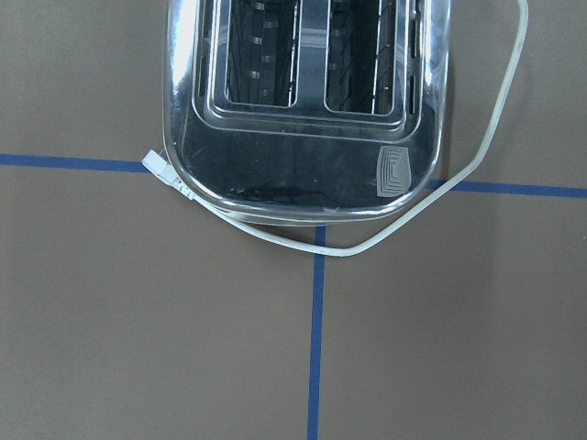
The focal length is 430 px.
Say the depth of the spot at [359, 318]. Give it in meters. Leave out the unit.
0.412

I'd like the distance from the camera to the spot at [21, 333]. Give it in meters. Leave out the unit.
0.383

Guess how far the spot at [2, 104] is from the lens. Give it in meters. Leave out the unit.
0.388

Work out whether the spot at [296, 138] or the spot at [60, 387] is the more distant one.
spot at [60, 387]

Where along the depth axis is the spot at [580, 368], counting from the camera in meters? Leave out the unit.
0.431

How far is the spot at [189, 106] from where the picture was taken in meters? Leave out the unit.
0.221

